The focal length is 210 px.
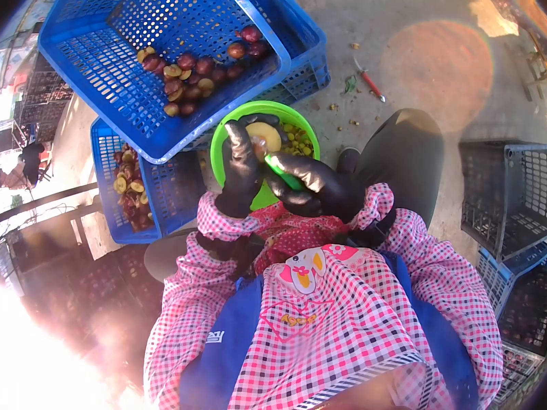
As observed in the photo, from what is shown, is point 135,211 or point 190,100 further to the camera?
point 135,211

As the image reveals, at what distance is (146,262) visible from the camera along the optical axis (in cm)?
45.5

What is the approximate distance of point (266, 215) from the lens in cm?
48.2

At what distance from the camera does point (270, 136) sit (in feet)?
0.894

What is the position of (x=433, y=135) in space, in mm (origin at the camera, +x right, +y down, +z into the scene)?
(254, -113, 248)

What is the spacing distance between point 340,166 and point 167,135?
1.692 ft

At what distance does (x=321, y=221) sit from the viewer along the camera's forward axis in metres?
0.407

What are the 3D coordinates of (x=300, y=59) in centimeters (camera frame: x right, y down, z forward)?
(5.7, -30.3, 35.9)

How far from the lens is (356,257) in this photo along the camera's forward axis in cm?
23.2

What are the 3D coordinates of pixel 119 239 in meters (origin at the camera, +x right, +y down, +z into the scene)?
(-0.659, 0.145, 0.712)

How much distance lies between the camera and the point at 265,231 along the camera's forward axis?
21.15 inches

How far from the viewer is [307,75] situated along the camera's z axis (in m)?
0.462

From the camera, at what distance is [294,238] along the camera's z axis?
36.8 centimetres

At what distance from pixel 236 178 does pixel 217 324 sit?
193mm

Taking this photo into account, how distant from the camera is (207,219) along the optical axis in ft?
0.976

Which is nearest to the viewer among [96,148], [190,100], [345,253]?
[345,253]

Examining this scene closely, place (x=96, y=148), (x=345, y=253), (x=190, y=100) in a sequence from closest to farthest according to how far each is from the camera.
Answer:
(x=345, y=253) < (x=190, y=100) < (x=96, y=148)

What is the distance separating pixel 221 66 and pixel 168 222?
546 mm

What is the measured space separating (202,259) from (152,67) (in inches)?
21.81

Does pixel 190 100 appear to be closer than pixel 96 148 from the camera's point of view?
Yes

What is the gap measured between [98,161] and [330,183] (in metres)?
0.917

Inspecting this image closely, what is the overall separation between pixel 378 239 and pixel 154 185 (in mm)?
636
